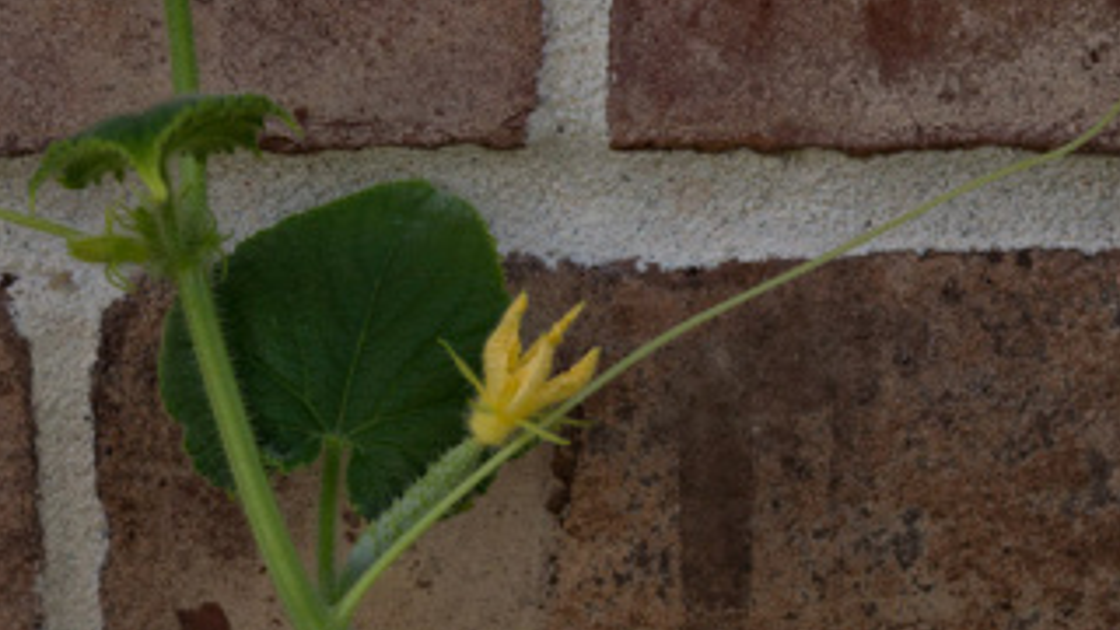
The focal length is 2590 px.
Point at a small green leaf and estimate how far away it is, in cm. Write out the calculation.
Position in the image: (348, 337)
Opposite edges: (197, 467), (484, 225)
Span in the image = sqrt((484 - 197)^2 + (467 - 225)^2) = 375 px
Actual span ≈ 5.8 cm
Distance = focal length * actual span / span in the image = 2590 * 5.8 / 375 = 40.1 cm
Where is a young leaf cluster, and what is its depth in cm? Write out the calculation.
Position in the image: (155, 162)
Opposite edges: (71, 250), (260, 96)
Span in the image = sqrt((260 - 71)^2 + (250 - 96)^2) = 244 px
Actual span ≈ 3.4 cm
Distance = focal length * actual span / span in the image = 2590 * 3.4 / 244 = 36.1 cm
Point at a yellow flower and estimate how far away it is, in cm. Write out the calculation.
Position in the image: (523, 376)
Opposite edges: (477, 439), (579, 306)
Span in the image = sqrt((579 - 477)^2 + (439 - 306)^2) = 168 px
Actual span ≈ 2.4 cm
Distance = focal length * actual span / span in the image = 2590 * 2.4 / 168 = 37.0 cm
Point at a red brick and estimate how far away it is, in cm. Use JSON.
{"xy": [852, 484], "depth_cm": 41.8}
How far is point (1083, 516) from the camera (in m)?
0.416
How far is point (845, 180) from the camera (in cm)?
41.4
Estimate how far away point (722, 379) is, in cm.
41.9
